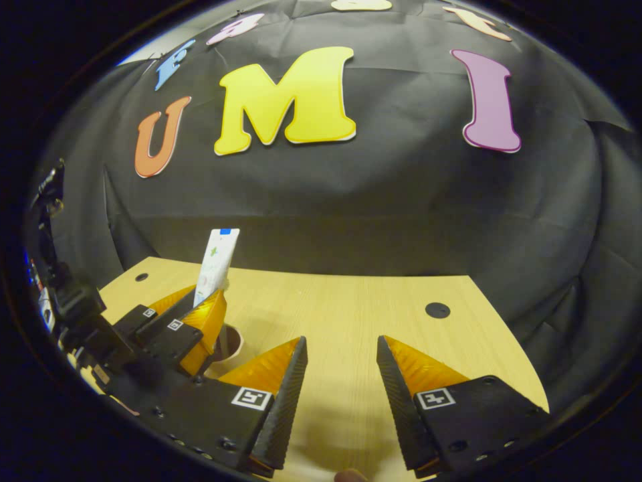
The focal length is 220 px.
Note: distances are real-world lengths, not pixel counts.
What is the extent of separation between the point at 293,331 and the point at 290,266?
22.1cm

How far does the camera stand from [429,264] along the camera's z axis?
0.457m

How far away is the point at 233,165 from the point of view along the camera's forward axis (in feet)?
1.511

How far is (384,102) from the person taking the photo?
339 millimetres

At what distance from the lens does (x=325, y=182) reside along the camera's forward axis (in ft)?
1.391

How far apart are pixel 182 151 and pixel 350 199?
1.625 ft

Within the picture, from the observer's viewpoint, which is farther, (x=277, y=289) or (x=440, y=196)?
(x=277, y=289)

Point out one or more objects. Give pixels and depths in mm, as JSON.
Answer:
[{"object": "desktop", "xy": [343, 314], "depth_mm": 373}, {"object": "cup", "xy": [230, 345], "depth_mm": 243}]

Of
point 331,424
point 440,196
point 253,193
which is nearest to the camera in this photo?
point 331,424

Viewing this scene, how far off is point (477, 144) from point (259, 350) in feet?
1.907

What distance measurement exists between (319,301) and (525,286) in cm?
56.8

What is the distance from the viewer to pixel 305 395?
0.688 feet

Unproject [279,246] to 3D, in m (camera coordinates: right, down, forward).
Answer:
(-0.096, 0.011, 0.512)

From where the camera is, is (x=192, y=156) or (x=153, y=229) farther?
(x=153, y=229)

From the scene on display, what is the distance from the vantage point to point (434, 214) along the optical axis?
15.91 inches

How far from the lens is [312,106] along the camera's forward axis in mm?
373

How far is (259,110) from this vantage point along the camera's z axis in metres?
0.399

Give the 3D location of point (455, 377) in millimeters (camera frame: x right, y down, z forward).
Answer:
(64, 74, 71)
